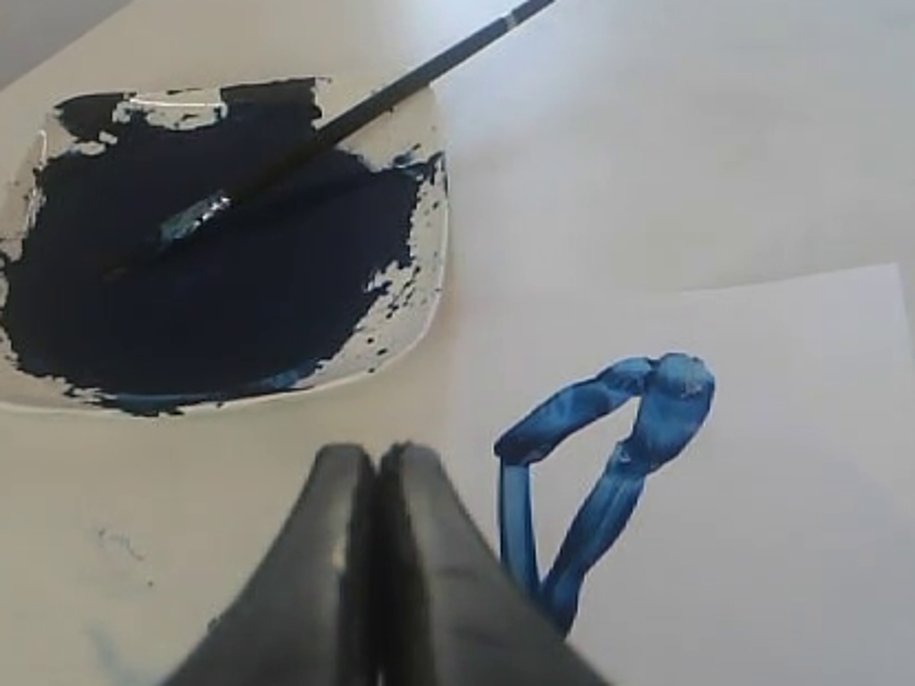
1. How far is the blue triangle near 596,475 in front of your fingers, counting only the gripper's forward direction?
26.0 cm
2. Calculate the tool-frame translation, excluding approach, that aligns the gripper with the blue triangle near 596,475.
8.9 cm right / 16.2 cm down
